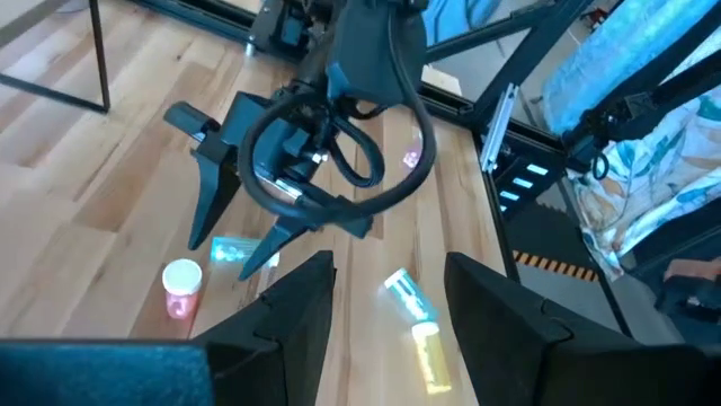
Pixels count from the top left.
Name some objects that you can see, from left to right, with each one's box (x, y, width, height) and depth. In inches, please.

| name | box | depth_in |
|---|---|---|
| small pink bottle | [162, 259, 41, 60] | 10.6 |
| pink bottle white cap | [162, 258, 41, 39] | 10.6 |
| light blue tube | [211, 237, 49, 27] | 13.8 |
| light blue tube | [384, 268, 53, 55] | 15.6 |
| light blue tube | [543, 0, 175, 134] | 97.9 |
| patterned fabric | [571, 29, 150, 250] | 90.2 |

